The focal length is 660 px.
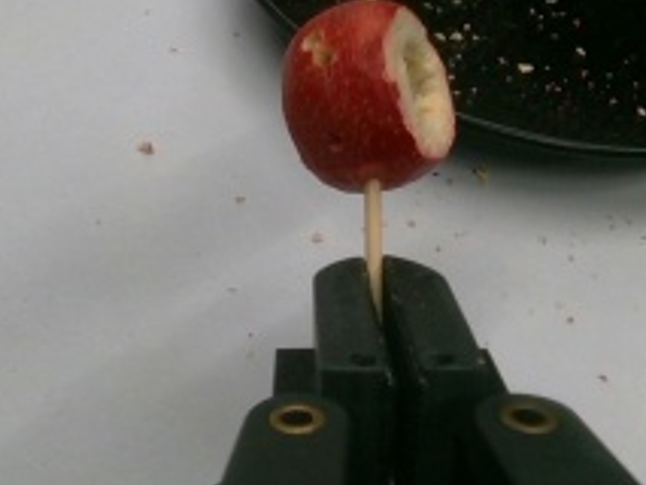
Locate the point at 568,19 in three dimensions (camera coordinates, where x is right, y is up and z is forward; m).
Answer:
(0.089, 0.080, 0.244)

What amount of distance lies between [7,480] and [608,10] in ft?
0.817

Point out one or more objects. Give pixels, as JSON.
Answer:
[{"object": "thin wooden skewer", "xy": [368, 222]}]

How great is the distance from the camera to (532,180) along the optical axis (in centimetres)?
19.9

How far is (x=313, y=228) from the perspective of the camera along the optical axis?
176mm

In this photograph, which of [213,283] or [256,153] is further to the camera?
[256,153]

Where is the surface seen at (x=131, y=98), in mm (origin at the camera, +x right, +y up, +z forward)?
(-58, 44, 200)

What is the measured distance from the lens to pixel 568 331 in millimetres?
164

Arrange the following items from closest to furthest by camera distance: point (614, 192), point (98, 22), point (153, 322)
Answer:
1. point (153, 322)
2. point (614, 192)
3. point (98, 22)

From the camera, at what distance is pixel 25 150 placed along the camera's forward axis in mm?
182

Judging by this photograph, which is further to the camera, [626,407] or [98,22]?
[98,22]

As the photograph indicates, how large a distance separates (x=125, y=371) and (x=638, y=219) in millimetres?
148

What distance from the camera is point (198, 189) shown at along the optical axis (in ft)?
0.590

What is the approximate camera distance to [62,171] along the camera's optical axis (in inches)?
7.00

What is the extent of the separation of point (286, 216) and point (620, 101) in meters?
0.113

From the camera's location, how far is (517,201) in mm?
192

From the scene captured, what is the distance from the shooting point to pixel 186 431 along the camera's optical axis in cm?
13.5

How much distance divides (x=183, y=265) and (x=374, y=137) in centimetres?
8.6
